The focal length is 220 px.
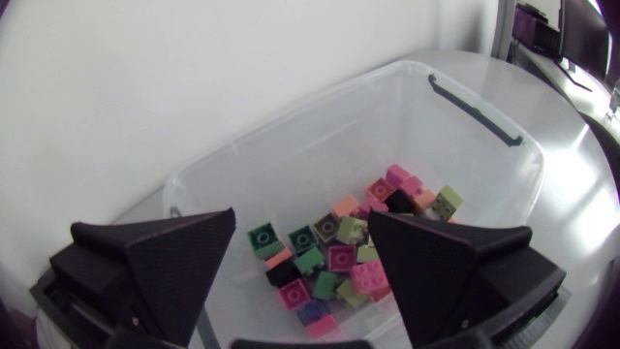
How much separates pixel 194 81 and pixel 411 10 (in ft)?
2.051

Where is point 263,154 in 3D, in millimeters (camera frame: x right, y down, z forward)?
(-29, -3, 172)

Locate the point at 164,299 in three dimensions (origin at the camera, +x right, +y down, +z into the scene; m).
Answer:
(-0.044, 0.046, 0.050)

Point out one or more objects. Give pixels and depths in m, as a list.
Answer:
- bricks [338,257]: 0.238 m
- dark handle [476,111]: 0.161 m
- dark green brick [262,240]: 0.225 m

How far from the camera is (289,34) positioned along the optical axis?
1.270 feet

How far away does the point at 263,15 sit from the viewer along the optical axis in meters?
0.337

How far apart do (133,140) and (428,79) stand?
48.2 cm

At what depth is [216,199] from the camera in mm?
170

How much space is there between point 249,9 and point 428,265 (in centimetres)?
41.8

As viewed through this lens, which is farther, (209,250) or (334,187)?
(334,187)

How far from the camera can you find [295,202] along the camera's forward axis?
0.757ft

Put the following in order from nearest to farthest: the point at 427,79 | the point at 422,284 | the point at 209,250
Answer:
the point at 422,284, the point at 209,250, the point at 427,79

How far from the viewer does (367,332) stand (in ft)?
0.613

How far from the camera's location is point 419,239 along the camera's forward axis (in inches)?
2.66

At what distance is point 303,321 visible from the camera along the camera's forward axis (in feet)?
0.628

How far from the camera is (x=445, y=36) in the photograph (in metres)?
0.645

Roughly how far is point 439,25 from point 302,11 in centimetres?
59.7

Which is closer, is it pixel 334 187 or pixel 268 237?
pixel 268 237
